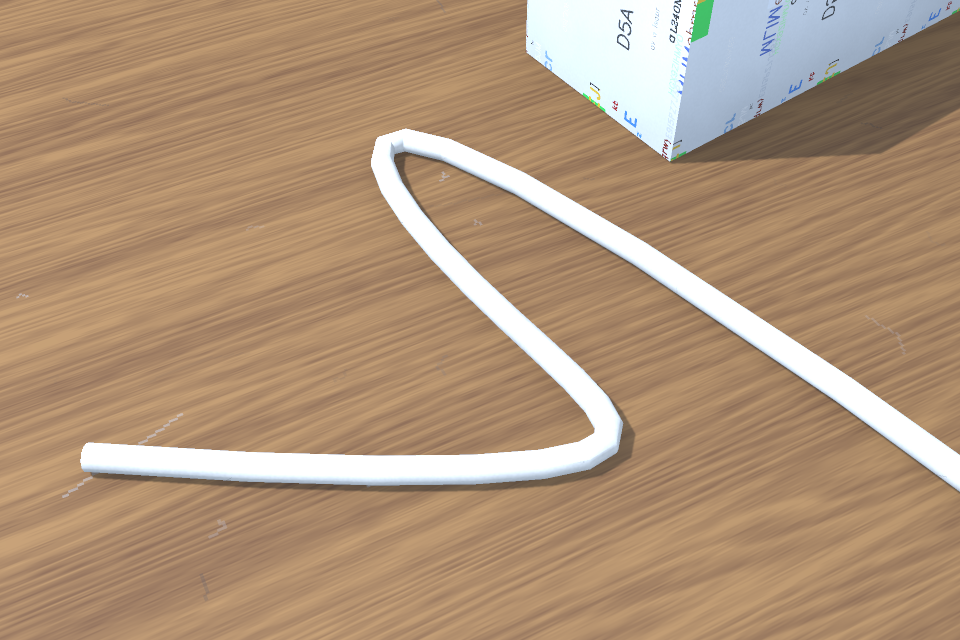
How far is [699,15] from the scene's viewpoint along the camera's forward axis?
0.874 ft

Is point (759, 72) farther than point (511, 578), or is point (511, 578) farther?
point (759, 72)

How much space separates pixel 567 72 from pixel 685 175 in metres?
0.054

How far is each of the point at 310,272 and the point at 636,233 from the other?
88 millimetres

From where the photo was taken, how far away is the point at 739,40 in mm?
284

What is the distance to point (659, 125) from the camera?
0.298 m

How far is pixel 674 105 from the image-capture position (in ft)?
0.946

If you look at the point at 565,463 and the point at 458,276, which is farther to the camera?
the point at 458,276

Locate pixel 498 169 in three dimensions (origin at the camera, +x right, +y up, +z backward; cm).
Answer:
(0.5, 4.2, -29.1)

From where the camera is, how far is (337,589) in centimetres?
21.4

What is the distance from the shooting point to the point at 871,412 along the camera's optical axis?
0.775 ft

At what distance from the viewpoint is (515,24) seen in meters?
0.350

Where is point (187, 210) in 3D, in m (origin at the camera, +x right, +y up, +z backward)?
(-0.081, 0.030, -0.290)

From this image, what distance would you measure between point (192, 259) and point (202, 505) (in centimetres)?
7.7

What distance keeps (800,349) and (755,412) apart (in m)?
0.019

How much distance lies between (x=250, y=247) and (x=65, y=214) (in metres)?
0.055

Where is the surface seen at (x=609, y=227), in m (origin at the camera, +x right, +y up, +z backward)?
(0.034, 0.024, -0.275)

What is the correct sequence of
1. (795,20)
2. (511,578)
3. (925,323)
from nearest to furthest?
(511,578), (925,323), (795,20)

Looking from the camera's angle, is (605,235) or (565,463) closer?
(565,463)

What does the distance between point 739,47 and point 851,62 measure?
0.064 metres

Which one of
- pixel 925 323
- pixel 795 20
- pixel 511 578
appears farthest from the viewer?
pixel 795 20

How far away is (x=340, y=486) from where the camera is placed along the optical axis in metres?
0.230

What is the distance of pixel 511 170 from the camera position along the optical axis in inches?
11.44
